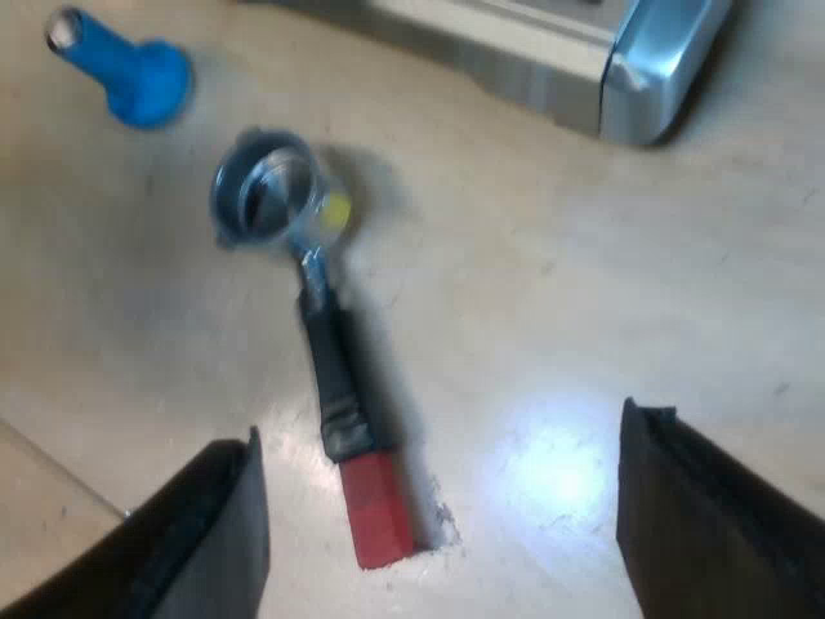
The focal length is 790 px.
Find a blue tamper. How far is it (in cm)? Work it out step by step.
Position in the image: (129, 71)
Opposite edges: (49, 47), (191, 100)
Apparent size = sqrt((191 - 49)**2 + (100 - 47)**2) = 152 px
Actual size ~ 7.7 cm
Distance = focal length * actual size / apparent size = 790 * 7.7 / 152 = 40.0 cm
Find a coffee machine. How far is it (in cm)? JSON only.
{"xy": [580, 58], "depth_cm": 31.0}
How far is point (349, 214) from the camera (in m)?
0.394
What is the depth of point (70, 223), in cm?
45.6
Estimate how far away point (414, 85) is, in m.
0.395
